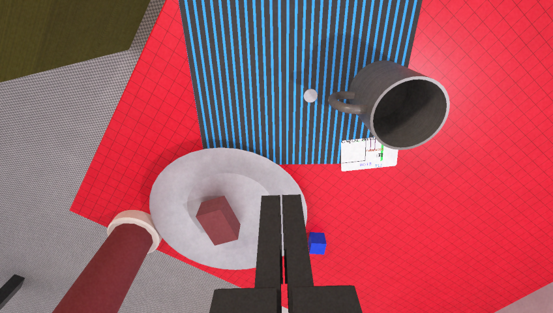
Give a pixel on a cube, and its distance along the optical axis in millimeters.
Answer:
(317, 243), 465 millimeters

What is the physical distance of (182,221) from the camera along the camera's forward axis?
46.2 centimetres

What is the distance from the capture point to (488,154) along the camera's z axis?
0.41 meters

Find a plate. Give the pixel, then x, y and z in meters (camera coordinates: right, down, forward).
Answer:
(213, 182), at (-0.102, 0.043, 0.429)

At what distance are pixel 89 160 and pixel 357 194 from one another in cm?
142.1

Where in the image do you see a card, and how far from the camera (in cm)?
[366, 154], 40.7 cm

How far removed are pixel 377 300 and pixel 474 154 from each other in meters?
0.38

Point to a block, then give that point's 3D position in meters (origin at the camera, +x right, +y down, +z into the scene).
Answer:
(218, 220), at (-0.092, 0.102, 0.420)

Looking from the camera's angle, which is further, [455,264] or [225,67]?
[455,264]

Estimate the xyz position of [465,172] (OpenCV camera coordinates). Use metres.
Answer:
(0.305, 0.026, 0.426)

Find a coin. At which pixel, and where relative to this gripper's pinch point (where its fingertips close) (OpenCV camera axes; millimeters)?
(310,95), offset (44, -109, 237)

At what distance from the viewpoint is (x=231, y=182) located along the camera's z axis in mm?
429

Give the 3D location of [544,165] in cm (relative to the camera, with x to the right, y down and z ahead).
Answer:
(42.5, 1.4, 41.9)

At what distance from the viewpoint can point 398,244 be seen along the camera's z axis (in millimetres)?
503

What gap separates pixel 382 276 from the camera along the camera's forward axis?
0.55 m

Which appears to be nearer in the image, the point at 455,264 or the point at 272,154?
the point at 272,154

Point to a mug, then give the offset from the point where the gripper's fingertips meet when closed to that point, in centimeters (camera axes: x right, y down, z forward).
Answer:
[399,107], offset (16.7, -9.3, 24.1)

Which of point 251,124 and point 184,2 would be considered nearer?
point 184,2

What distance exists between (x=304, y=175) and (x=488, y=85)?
11.12 inches

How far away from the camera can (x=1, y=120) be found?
4.096ft

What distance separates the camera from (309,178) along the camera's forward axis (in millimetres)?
432

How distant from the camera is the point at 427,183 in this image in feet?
1.43

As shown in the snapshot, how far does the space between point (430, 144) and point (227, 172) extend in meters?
0.32
